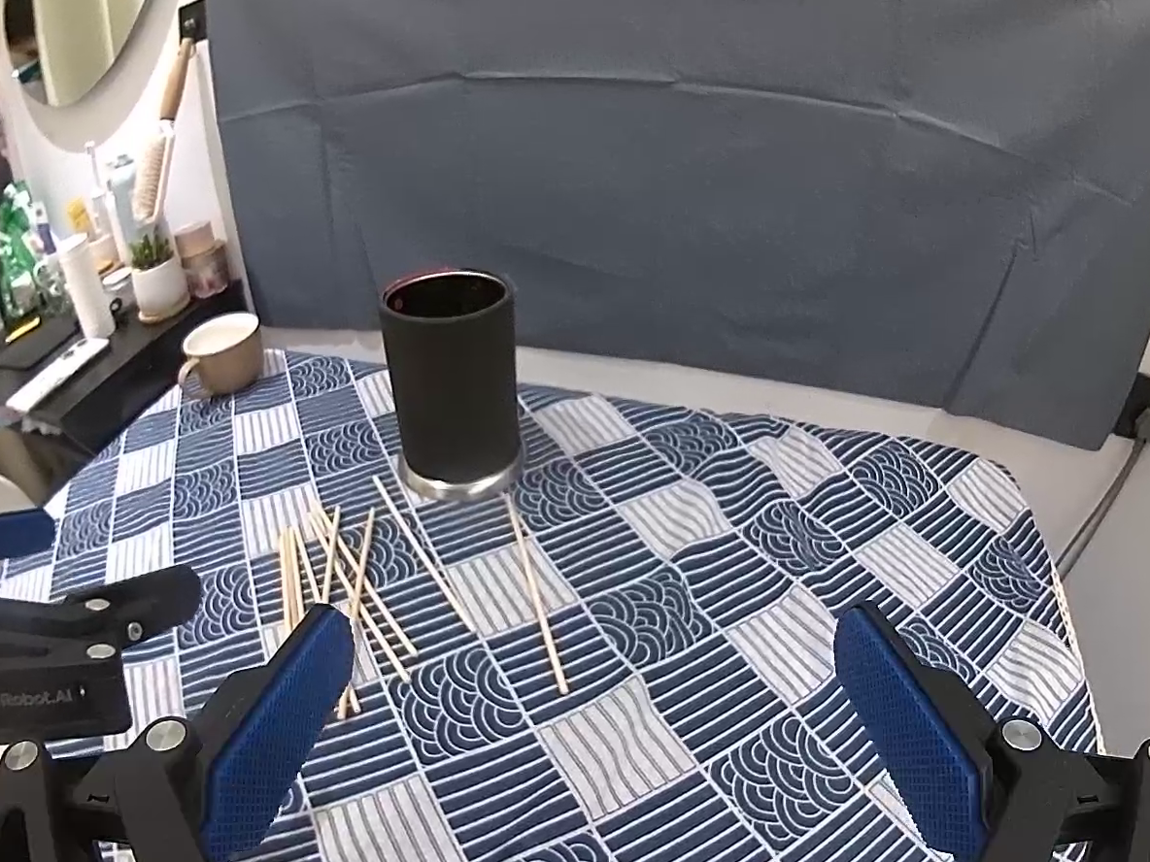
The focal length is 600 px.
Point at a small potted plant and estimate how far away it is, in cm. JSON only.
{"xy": [158, 276], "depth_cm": 61.9}
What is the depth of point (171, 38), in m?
0.525
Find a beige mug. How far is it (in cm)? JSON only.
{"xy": [223, 350], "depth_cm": 57.7}
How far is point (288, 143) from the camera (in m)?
0.599
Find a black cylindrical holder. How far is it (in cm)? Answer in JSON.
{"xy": [450, 337], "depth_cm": 41.6}
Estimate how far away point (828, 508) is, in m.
0.488
